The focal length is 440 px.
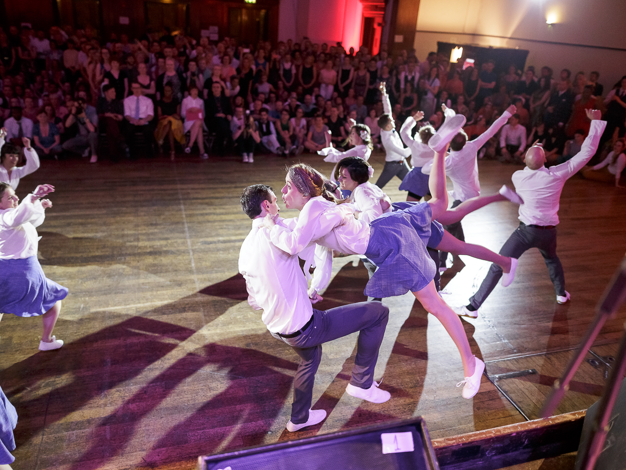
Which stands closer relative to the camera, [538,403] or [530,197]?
[538,403]

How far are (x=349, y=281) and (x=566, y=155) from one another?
6.11 m

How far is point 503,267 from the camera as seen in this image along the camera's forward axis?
3.23 metres

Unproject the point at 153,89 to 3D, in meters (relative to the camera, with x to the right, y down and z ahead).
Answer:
(-2.65, -2.41, 7.22)

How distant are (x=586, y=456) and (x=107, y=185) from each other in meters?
5.79

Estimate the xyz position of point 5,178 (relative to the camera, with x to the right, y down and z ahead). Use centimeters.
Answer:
(-264, -48, 370)

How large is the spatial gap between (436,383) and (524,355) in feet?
2.49

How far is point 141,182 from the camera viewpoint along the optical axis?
587 cm

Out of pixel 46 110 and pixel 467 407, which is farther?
pixel 46 110

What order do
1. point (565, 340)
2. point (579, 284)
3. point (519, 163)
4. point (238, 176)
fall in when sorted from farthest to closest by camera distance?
1. point (519, 163)
2. point (238, 176)
3. point (579, 284)
4. point (565, 340)

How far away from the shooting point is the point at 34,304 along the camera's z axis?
254cm

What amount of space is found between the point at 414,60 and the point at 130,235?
293 inches

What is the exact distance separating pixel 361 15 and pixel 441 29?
108 inches

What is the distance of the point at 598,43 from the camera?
9.46 metres

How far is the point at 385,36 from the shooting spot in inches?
463

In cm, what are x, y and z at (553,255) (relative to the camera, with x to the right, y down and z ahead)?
(187, 16, 352)

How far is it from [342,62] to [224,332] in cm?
732

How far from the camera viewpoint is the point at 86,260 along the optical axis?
12.6 ft

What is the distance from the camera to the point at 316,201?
2.03 metres

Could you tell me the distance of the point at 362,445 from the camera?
1.66 metres

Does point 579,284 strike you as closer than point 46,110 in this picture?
Yes

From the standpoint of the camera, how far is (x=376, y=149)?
8613 millimetres

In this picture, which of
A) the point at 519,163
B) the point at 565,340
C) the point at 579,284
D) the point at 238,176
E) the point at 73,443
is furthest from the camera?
the point at 519,163
